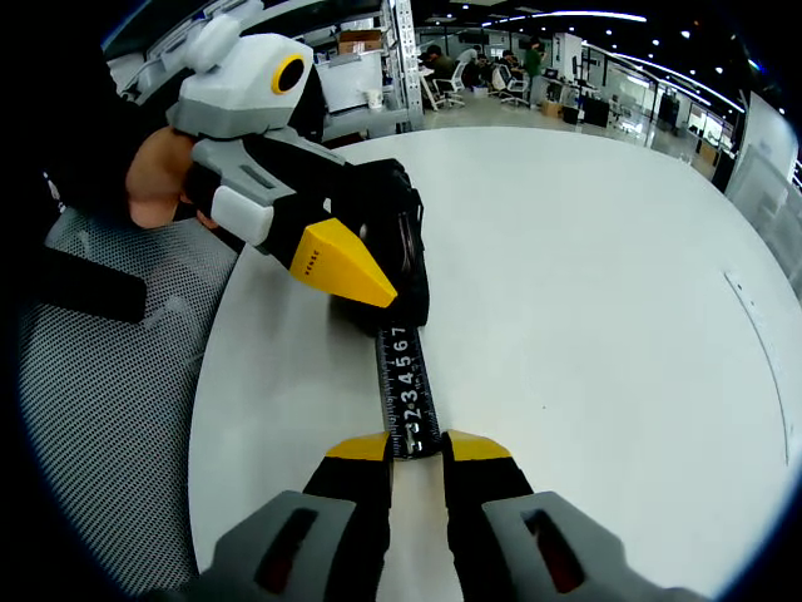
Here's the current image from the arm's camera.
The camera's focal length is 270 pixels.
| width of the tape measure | 2.2 cm |
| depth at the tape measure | 11.6 cm |
